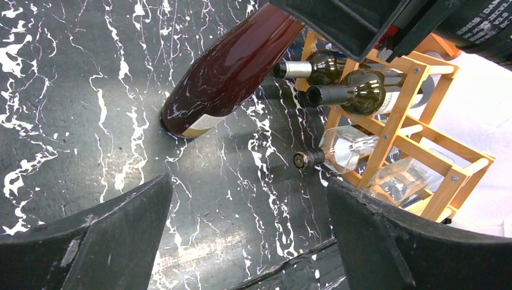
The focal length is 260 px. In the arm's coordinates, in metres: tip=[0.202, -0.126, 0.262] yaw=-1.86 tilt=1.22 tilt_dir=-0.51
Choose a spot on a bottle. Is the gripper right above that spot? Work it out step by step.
Bottle: at (224, 75)
Going straight down, the gripper lands at: (152, 203)
Gap right in the picture ~ 0.020 m
Gap up in the picture ~ 0.114 m
Picture right, in the arm's axes = (cos(yaw), sin(yaw)) = (cos(-1.86), sin(-1.86)) = (-0.285, -0.958)
Picture up, in the arm's axes = (-sin(yaw), cos(yaw)) = (0.958, -0.285)
Move = gap right * picture right + gap up * picture up = 0.020 * (-0.285, -0.958) + 0.114 * (0.958, -0.285) = (0.104, -0.052) m
New position = tip + move = (0.202, -0.126) + (0.104, -0.052) = (0.306, -0.178) m
Distance to move = sqrt(0.104**2 + (-0.052)**2) = 0.116 m
Lined up (within 0.02 m)? 0.116 >= 0.02, so no
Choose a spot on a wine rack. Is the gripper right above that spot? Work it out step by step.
Wine rack: at (438, 208)
Going straight down, the gripper lands at: (152, 203)
Gap right in the picture ~ 0.339 m
Gap up in the picture ~ -0.004 m
Picture right, in the arm's axes = (cos(yaw), sin(yaw)) = (cos(-1.86), sin(-1.86)) = (-0.285, -0.958)
Picture up, in the arm's axes = (-sin(yaw), cos(yaw)) = (0.958, -0.285)
Move = gap right * picture right + gap up * picture up = 0.339 * (-0.285, -0.958) + (-0.004) * (0.958, -0.285) = (-0.100, -0.324) m
New position = tip + move = (0.202, -0.126) + (-0.100, -0.324) = (0.102, -0.450) m
Distance to move = sqrt((-0.100)**2 + (-0.324)**2) = 0.339 m
Lined up (within 0.02 m)? 0.339 >= 0.02, so no
